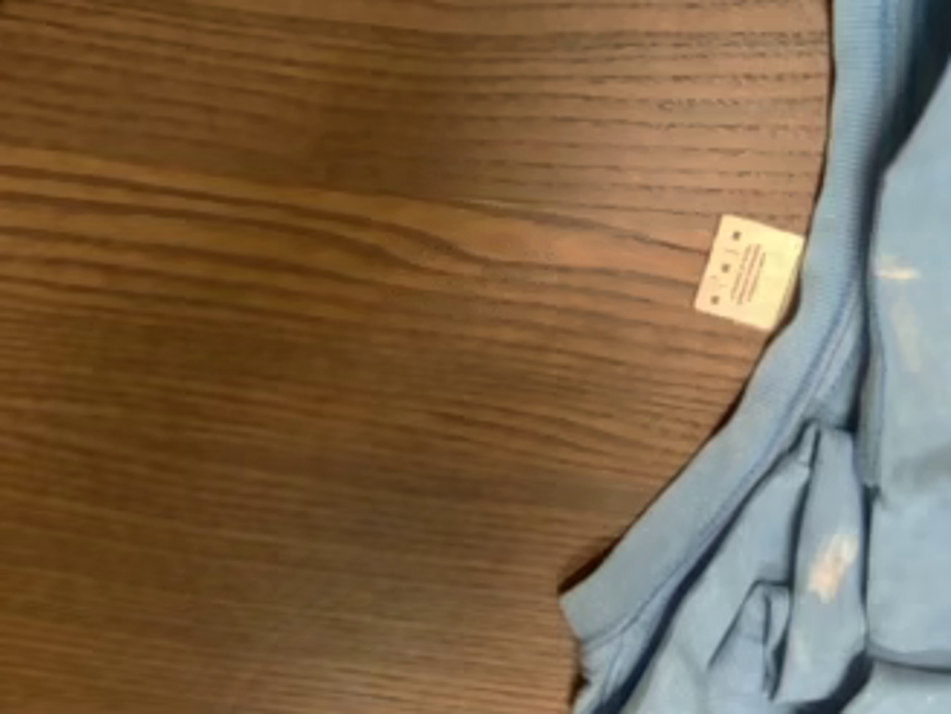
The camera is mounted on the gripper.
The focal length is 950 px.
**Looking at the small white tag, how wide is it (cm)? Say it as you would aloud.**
Two centimetres.

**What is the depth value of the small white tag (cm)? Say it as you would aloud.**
Twenty-five centimetres.

